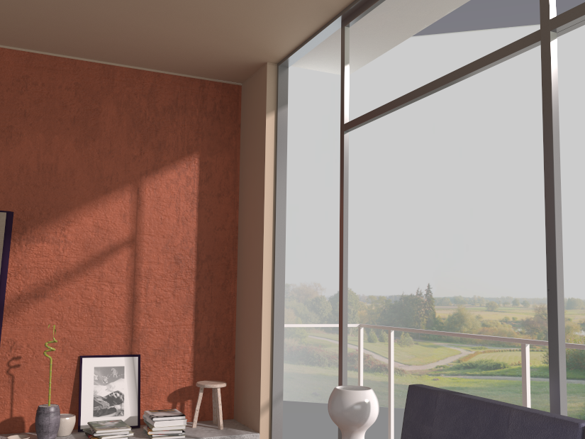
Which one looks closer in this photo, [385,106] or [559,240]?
[559,240]

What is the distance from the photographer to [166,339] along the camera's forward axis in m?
5.05

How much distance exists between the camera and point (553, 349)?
2.42m

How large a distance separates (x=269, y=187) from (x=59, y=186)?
1.62 metres

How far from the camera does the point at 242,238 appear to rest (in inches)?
208

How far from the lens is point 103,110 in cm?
502

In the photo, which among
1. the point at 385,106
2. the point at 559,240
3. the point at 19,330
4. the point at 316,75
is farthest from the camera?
the point at 316,75

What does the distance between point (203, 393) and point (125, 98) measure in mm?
2504

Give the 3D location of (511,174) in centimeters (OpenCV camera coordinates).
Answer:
(716, -148, 2078)

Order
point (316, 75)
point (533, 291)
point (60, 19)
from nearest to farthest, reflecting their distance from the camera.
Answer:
point (60, 19) < point (533, 291) < point (316, 75)

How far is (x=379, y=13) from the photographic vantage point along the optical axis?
4.17 metres

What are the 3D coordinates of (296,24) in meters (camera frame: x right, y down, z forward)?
(0.03, -1.34, 4.35)

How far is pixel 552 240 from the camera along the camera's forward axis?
247 centimetres

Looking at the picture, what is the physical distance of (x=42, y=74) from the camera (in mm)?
4853

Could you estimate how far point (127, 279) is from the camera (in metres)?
4.97

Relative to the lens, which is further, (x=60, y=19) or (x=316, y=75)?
(x=316, y=75)

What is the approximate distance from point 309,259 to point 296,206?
1969 millimetres

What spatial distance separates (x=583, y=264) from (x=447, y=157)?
544cm

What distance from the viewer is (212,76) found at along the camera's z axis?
5.40 meters

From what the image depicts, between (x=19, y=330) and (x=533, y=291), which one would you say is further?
(x=533, y=291)

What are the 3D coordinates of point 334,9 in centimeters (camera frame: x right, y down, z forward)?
(27, -136, 412)

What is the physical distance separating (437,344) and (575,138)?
313 inches

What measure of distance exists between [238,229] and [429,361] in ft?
54.9
